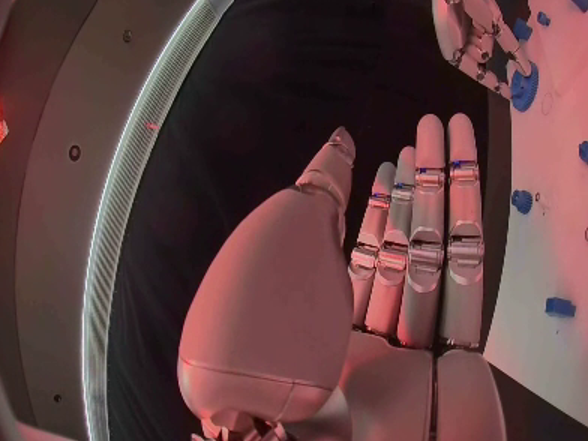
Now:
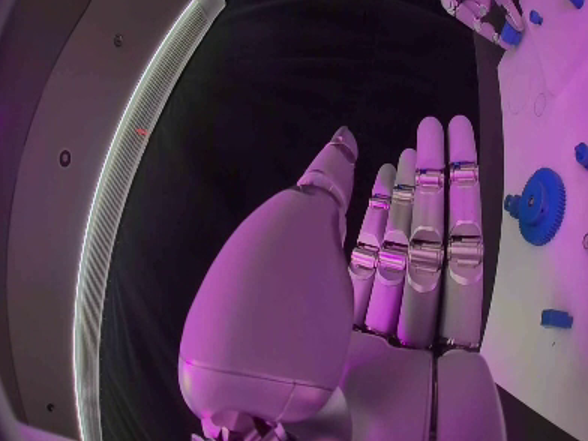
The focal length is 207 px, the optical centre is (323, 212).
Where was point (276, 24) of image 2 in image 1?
[285, 19]
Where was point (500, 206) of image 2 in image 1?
[507, 200]
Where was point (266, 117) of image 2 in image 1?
[276, 111]
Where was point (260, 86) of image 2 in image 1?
[269, 80]
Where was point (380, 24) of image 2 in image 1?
[389, 19]
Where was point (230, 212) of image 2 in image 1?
[240, 204]
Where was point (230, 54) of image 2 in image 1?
[239, 49]
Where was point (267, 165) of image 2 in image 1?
[278, 158]
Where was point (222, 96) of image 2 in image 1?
[232, 90]
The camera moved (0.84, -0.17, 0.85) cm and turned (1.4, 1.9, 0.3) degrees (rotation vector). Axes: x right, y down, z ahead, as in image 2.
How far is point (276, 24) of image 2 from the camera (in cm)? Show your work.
Match in image 1: (285, 19)
Lens distortion: too large to triangulate
Depth: about 74.5 cm
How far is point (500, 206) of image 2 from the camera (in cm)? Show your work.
Match in image 1: (507, 200)
Lens distortion: too large to triangulate
Depth: about 20.5 cm
